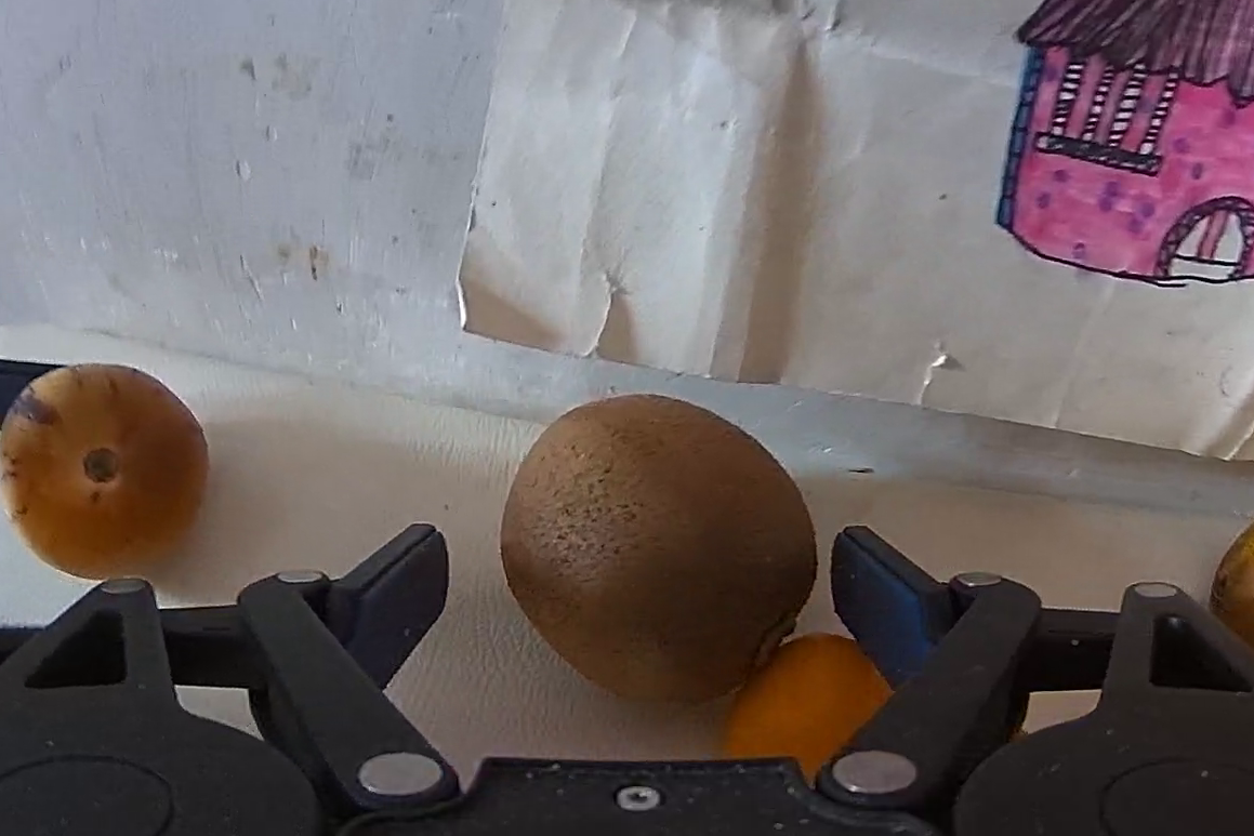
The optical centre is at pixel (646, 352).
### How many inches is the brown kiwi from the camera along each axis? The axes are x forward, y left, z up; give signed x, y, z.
(4.6, -0.1, -1.1)

